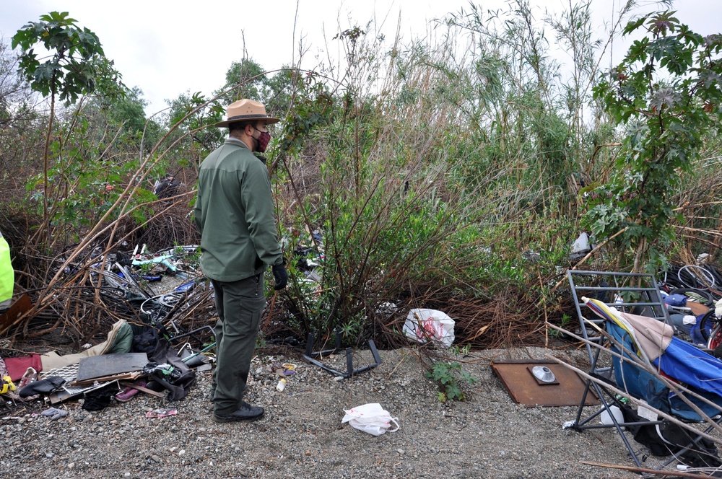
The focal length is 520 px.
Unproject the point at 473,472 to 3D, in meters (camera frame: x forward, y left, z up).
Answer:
(3.18, -0.68, -1.41)

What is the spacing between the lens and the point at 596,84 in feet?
26.9

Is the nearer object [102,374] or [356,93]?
[102,374]

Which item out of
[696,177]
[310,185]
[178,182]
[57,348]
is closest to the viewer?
[57,348]

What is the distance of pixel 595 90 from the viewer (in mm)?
4980

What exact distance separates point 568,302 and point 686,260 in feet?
11.5

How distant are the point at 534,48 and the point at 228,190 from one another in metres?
7.36

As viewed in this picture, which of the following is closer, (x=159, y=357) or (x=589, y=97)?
(x=159, y=357)

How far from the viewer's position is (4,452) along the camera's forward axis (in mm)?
3053

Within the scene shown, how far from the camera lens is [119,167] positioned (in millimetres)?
5371

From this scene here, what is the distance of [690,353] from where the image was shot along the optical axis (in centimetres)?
328

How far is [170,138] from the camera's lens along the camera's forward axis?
10.2 meters

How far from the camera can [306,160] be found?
6125mm

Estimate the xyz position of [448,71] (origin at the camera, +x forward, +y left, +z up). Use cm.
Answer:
(836, -140, 268)

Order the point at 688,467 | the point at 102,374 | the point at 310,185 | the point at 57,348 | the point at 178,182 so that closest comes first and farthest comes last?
the point at 688,467 → the point at 102,374 → the point at 57,348 → the point at 310,185 → the point at 178,182

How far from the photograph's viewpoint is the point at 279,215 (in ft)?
15.0

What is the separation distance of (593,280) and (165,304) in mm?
4683

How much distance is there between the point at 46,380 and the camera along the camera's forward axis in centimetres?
376

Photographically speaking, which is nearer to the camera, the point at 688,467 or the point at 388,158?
the point at 688,467

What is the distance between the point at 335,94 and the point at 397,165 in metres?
0.85

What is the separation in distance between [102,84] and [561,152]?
626cm

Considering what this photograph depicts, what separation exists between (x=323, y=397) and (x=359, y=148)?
82.2 inches

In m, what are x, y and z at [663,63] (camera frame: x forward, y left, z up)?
(4.72, -2.73, 1.59)
